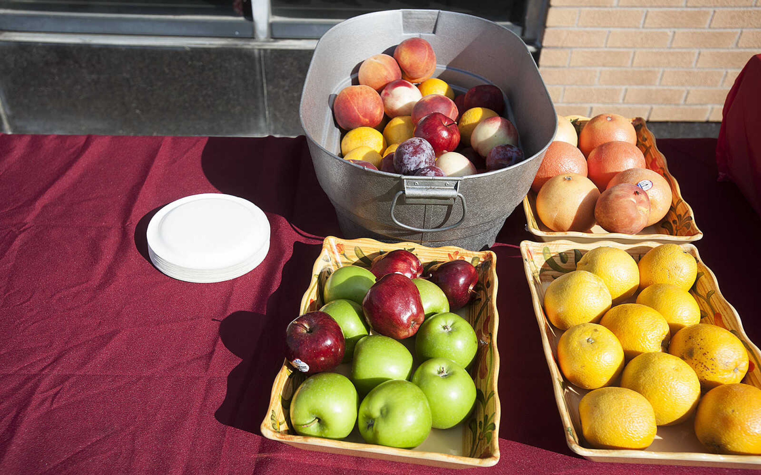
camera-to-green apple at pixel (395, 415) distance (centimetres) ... 69.9
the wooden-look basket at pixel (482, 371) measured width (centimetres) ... 30.2
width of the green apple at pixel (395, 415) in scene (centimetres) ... 8.0
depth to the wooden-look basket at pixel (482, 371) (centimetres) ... 80.7
